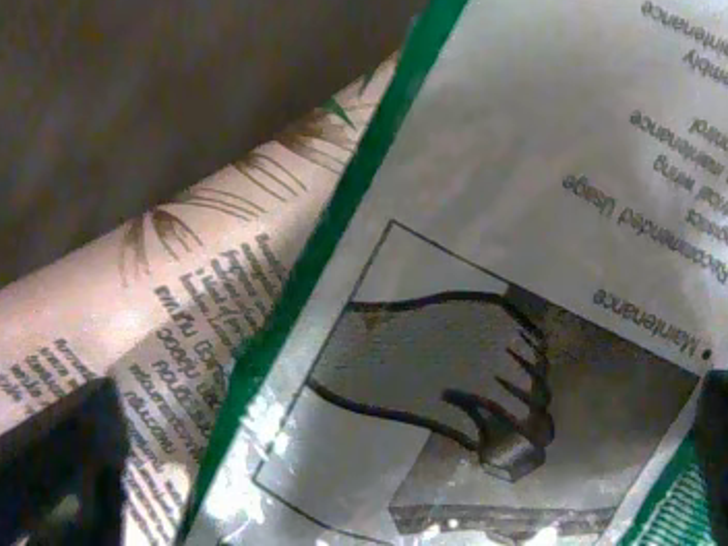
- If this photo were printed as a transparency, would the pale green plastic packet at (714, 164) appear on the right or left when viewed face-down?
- Left.
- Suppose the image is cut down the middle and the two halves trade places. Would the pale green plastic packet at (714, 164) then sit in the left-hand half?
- Yes.
